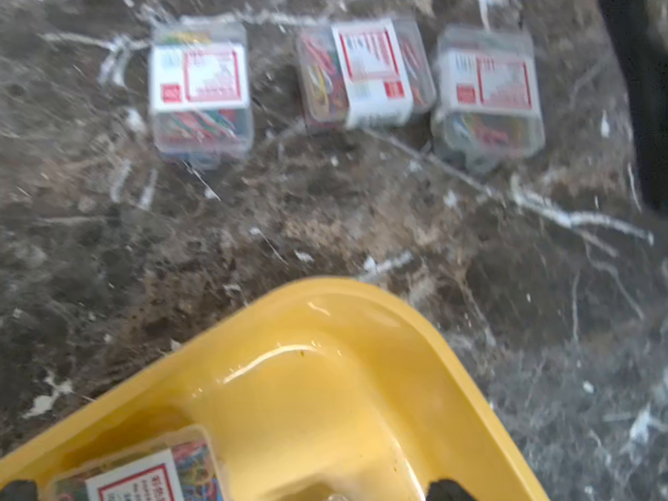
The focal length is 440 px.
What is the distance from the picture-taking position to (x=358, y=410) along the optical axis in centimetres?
22.1

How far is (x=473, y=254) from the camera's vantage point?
0.876 ft

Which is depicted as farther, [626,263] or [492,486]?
[626,263]

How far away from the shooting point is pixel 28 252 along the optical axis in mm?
195

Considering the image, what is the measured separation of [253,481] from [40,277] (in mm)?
139

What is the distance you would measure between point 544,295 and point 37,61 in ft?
1.015

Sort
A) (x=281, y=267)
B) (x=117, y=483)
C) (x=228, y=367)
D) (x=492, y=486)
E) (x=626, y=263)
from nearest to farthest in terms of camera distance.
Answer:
(x=117, y=483)
(x=492, y=486)
(x=228, y=367)
(x=281, y=267)
(x=626, y=263)

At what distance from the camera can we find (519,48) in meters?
0.284

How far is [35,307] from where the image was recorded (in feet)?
0.623

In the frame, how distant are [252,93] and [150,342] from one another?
0.146 meters

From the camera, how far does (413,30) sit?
0.268 metres

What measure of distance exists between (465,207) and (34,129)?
0.246 metres

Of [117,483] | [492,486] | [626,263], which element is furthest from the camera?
[626,263]

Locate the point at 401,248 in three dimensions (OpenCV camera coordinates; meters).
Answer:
(0.033, -0.001, 0.256)

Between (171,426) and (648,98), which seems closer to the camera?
(648,98)

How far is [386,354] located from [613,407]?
0.137 metres

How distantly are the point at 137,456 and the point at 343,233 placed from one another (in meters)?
0.147

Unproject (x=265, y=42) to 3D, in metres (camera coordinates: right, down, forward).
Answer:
(-0.043, -0.119, 0.268)

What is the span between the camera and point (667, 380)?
27.8 cm

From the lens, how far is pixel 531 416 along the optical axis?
25.0 cm

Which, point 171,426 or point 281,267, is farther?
point 281,267

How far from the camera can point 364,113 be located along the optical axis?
24.8cm

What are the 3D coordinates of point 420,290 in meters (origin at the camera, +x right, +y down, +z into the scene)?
(0.042, 0.020, 0.252)
